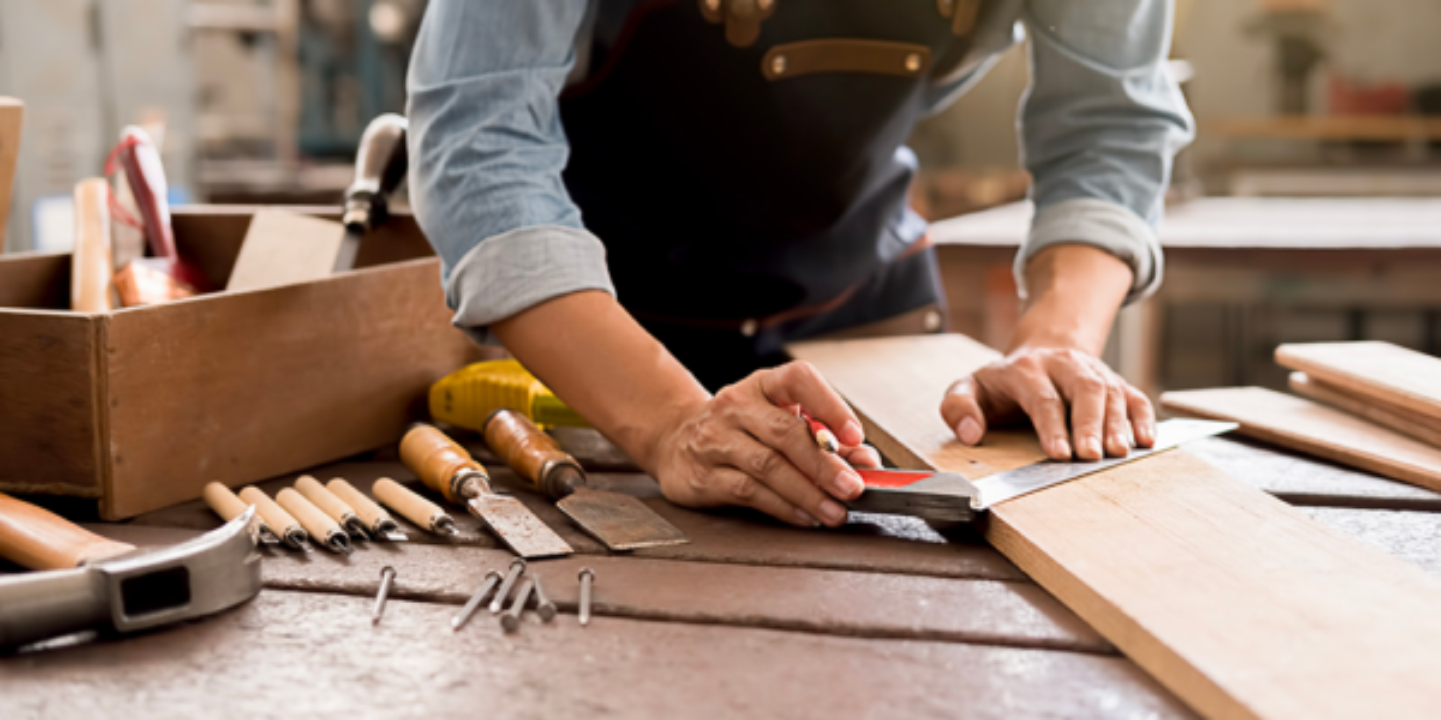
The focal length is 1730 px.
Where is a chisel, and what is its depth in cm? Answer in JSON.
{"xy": [572, 486], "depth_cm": 101.2}
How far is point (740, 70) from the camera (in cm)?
122.4
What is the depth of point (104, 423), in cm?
96.9
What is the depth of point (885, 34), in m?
1.25
